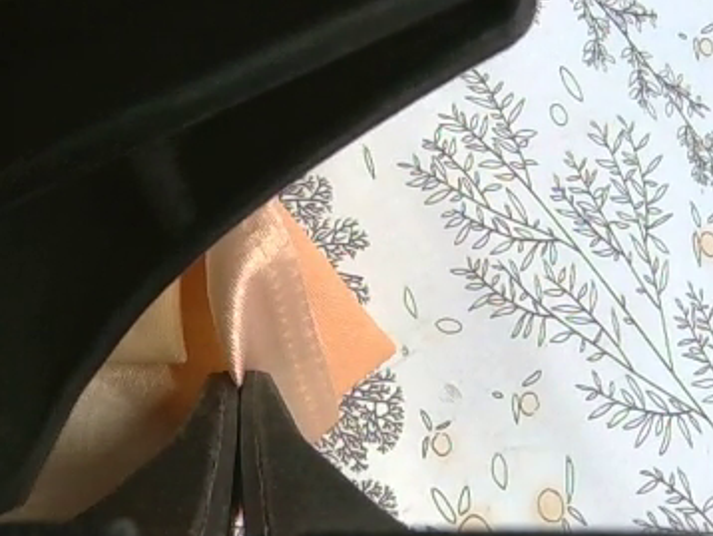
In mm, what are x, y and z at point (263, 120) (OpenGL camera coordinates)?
(-8, 13, -71)

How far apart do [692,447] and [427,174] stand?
4.28 inches

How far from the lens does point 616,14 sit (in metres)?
0.250

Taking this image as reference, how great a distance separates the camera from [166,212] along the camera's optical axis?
0.078 metres

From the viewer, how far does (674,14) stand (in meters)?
0.261

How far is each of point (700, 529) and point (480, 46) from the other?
0.204 metres

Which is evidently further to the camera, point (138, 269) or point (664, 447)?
point (664, 447)

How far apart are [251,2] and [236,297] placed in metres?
0.083

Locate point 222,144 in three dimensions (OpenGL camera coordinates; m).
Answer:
(-0.013, 0.012, -0.073)

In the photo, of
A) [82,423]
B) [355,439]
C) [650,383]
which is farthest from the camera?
[650,383]

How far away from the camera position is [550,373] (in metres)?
0.215

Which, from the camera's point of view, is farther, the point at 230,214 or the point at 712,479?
the point at 712,479

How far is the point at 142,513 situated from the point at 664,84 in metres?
0.224

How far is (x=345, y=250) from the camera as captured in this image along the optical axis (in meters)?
0.194

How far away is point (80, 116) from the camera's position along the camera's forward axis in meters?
0.059

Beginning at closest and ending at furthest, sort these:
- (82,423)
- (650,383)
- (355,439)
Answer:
(82,423) < (355,439) < (650,383)

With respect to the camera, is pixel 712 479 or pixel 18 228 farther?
pixel 712 479

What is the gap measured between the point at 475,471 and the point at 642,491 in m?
0.053

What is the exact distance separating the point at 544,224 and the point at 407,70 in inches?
6.41

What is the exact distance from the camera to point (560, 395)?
0.705 ft

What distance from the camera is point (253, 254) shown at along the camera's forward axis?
0.462 ft

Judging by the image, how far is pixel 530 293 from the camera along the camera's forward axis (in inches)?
8.53

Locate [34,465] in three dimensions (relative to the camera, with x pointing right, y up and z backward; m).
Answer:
(-0.050, -0.031, -0.115)
